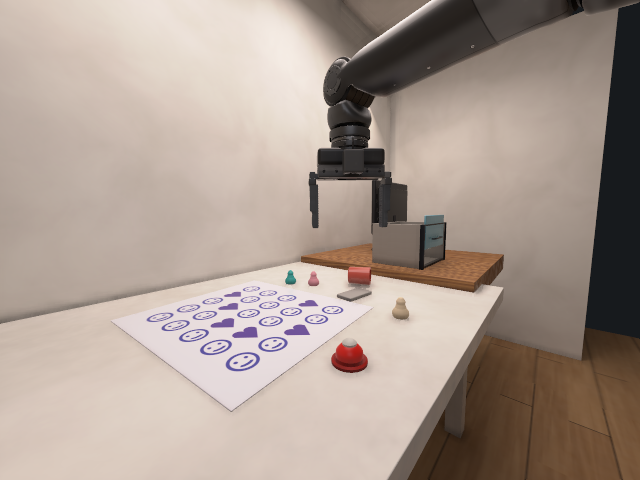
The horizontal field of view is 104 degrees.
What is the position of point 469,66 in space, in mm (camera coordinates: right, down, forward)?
(1207, -1401, 2047)

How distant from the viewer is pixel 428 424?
0.42 m

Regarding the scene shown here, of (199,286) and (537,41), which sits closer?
(199,286)

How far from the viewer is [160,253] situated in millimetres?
1103

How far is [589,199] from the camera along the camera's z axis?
1668 millimetres

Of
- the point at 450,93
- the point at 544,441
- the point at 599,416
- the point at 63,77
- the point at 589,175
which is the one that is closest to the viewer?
the point at 63,77

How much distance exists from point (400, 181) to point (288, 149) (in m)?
1.36

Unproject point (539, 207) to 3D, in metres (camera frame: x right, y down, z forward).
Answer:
(1.590, -0.235, 1.837)

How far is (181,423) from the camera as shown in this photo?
398 millimetres

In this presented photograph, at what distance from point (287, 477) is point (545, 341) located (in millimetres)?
2365

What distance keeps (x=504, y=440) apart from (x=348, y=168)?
1.51m

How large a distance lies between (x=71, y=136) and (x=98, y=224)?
12.21 inches

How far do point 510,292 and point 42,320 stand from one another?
266.3cm

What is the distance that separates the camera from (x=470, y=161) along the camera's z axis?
210.1 centimetres

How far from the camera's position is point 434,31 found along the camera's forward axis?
28.0 centimetres

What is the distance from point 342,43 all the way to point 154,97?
1.51m

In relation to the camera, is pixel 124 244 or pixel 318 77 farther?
pixel 318 77

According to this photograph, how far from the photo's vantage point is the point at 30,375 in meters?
0.52

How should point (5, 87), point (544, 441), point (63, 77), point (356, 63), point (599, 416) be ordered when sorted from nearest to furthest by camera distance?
point (356, 63)
point (5, 87)
point (63, 77)
point (544, 441)
point (599, 416)

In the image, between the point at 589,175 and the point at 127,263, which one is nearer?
the point at 127,263

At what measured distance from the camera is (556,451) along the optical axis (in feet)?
3.62

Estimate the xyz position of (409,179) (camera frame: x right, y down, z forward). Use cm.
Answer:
(86.7, -58.6, 245.5)

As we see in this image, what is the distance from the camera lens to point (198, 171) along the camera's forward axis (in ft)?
3.93
